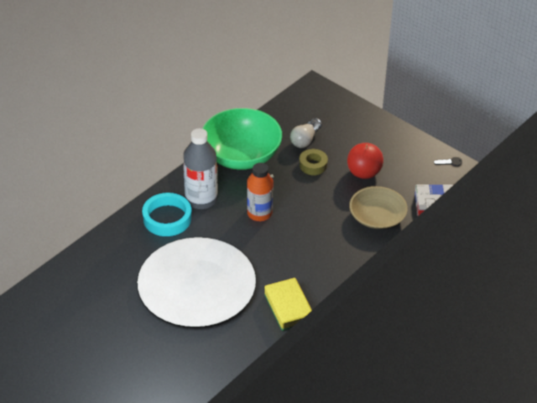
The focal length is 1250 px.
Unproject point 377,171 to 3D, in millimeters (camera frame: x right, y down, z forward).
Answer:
(221, -60, 2510)

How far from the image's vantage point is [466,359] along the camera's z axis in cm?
214.9

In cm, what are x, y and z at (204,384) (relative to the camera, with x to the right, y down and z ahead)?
(-11.2, 31.9, 216.6)

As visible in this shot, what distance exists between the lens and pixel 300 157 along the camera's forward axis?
2553 mm

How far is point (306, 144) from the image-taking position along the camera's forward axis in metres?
2.58

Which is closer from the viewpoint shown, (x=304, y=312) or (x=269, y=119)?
(x=304, y=312)

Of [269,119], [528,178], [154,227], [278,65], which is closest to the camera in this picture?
[528,178]

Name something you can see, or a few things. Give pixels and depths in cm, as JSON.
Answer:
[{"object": "sponge", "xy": [287, 302], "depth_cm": 226.6}]

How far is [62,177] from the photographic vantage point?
12.503 feet

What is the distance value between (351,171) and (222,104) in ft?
5.24

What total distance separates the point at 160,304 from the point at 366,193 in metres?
0.49

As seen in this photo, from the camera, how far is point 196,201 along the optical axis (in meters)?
2.46

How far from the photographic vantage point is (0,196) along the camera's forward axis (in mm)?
3751

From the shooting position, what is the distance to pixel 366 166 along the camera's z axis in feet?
8.18

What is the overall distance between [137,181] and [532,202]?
1.98 meters

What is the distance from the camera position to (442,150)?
8.532ft

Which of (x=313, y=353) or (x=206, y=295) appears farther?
(x=206, y=295)

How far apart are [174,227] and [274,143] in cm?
30.7
